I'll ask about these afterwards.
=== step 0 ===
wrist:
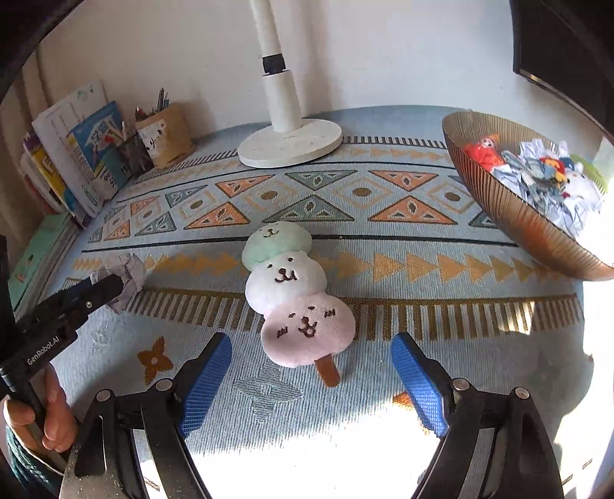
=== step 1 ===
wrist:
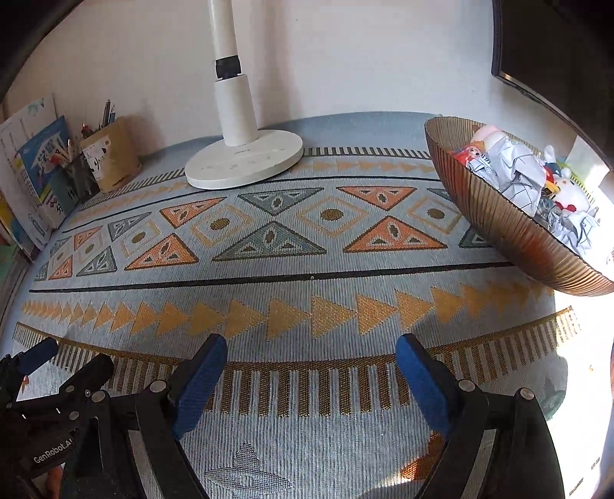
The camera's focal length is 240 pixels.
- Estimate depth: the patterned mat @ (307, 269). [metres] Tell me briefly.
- Roughly 0.163 m.
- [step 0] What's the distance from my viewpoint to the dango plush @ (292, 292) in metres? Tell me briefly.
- Roughly 0.137 m from the viewpoint.
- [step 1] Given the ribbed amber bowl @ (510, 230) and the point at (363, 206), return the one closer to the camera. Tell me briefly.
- Going with the ribbed amber bowl @ (510, 230).
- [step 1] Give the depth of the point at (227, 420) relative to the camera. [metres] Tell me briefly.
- 0.103 m, roughly.
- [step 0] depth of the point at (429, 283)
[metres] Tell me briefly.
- Roughly 0.159 m from the viewpoint.
